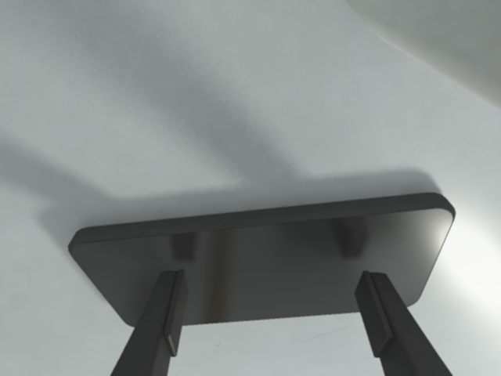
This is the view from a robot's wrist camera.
Should the end effector go left or right so it's aligned with the surface at x=47, y=191? Tell me briefly.
That's left.
Compute the lateral displacement of the phone at pixel x=269, y=257 from the center of the fingertips. Measure in millimetres. Tell me briefly.
About 1 mm left, I think.
how far to the surface at x=112, y=68 from the fingertips
Measure in millimetres. Tell me briefly.
About 90 mm straight-line.
what's the side-to-side gap from the fingers to the surface at x=420, y=251
Measure in millimetres. Tell me briefly.
Something like 59 mm right.
What is the projected distance from the fingertips to the surface at x=420, y=251 along the approach direction? Measure in millimetres. Tell me briefly.
8 mm along the approach axis.
